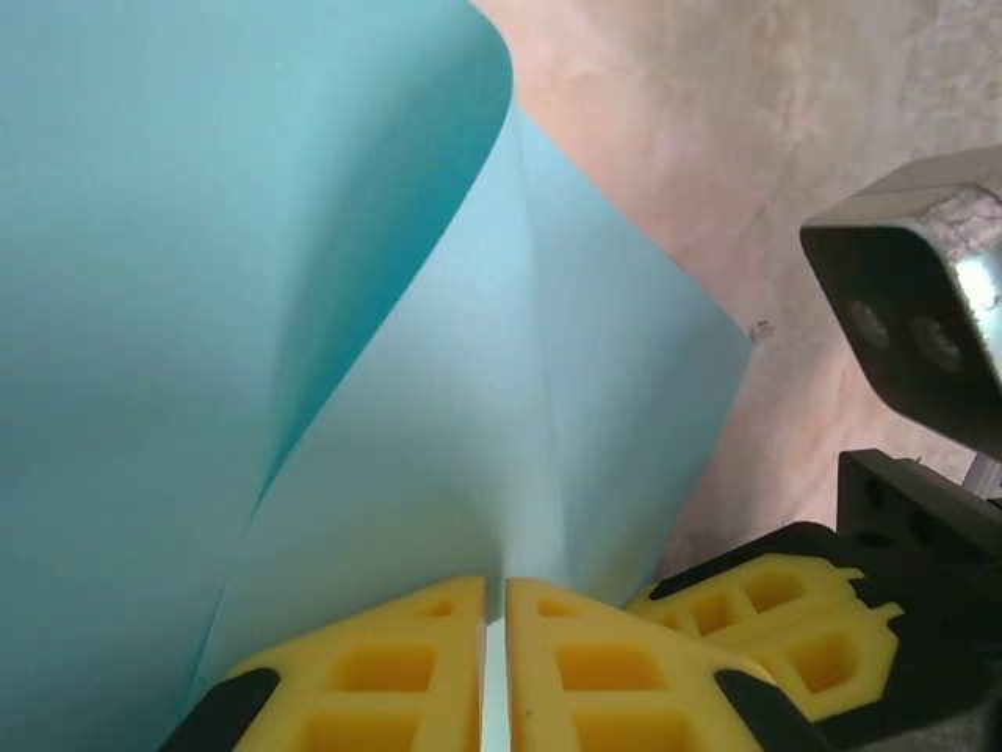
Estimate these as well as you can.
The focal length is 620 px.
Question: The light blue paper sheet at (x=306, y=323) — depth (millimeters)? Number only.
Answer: 69

